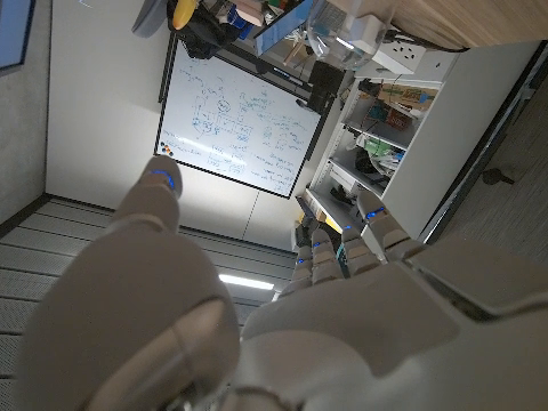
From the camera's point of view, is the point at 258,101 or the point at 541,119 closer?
the point at 541,119

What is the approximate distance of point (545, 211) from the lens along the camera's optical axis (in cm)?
120.0

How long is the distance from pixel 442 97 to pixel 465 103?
161 millimetres

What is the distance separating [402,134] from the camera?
184.3 centimetres

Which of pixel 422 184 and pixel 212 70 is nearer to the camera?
pixel 422 184

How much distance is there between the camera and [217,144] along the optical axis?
206.4 cm

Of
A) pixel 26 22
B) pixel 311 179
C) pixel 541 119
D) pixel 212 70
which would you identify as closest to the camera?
pixel 26 22

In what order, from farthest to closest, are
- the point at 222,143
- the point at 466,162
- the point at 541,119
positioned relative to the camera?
1. the point at 222,143
2. the point at 466,162
3. the point at 541,119

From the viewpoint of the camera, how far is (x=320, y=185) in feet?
8.064

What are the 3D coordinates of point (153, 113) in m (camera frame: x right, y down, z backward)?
(-0.982, -0.685, -2.101)

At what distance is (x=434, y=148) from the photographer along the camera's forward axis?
1.503 m

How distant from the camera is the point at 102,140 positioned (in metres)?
2.115

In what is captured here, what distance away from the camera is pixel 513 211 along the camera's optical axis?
1320mm

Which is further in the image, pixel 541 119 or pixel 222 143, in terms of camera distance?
pixel 222 143

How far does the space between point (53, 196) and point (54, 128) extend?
1.795ft

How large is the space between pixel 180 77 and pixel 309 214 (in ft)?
4.847

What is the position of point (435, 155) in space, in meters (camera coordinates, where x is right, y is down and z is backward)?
(0.965, -0.271, -1.523)

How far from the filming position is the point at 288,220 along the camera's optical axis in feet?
9.031

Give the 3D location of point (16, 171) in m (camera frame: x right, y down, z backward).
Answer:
(-1.793, -0.213, -1.783)

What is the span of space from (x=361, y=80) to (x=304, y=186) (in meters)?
0.971

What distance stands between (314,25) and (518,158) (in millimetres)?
1702

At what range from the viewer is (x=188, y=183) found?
2383 mm

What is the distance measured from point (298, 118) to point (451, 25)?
1.737 meters
